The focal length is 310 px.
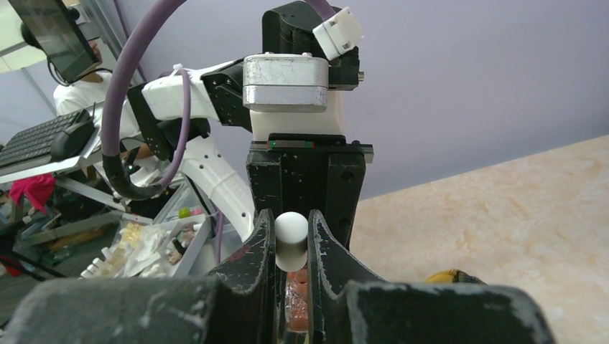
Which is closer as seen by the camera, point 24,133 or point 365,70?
point 365,70

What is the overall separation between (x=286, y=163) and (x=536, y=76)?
721 mm

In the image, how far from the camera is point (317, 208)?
0.220 meters

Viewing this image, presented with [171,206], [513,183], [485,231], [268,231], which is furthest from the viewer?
[171,206]

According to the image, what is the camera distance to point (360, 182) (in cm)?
18.7

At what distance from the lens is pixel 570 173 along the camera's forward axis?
0.593 m

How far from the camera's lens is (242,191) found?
497 mm

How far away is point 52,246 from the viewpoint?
300.4 cm

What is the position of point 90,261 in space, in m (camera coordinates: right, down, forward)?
(-1.867, 0.758, 2.672)

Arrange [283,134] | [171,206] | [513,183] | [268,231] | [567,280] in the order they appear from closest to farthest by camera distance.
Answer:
1. [268,231]
2. [283,134]
3. [567,280]
4. [513,183]
5. [171,206]

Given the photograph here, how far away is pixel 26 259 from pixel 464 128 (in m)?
3.322

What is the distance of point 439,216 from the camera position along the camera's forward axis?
0.614m

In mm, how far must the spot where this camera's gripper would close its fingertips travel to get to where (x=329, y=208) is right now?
51

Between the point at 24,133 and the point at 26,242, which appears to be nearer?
the point at 24,133

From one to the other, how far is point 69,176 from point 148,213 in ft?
6.488

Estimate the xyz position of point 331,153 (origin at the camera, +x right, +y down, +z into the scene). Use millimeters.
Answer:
(16, -13, 190)

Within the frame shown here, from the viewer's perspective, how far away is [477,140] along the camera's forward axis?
73.6 cm

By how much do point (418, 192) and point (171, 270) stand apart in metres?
0.601

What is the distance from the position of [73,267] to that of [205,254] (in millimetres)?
2669

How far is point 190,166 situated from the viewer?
48.5 cm

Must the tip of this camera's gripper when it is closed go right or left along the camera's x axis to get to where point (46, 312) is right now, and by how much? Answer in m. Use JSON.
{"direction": "left", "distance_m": 0.023}

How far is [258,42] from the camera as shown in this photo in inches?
25.39

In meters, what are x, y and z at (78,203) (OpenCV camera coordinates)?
(-2.110, 0.271, 2.866)

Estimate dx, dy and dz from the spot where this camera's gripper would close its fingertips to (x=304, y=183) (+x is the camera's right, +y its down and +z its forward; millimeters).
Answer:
(4, -14, 59)

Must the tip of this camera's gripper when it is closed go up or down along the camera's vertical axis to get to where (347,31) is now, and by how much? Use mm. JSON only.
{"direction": "up", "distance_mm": 91}

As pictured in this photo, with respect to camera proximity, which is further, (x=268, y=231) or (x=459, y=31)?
(x=459, y=31)

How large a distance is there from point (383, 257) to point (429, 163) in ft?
1.037
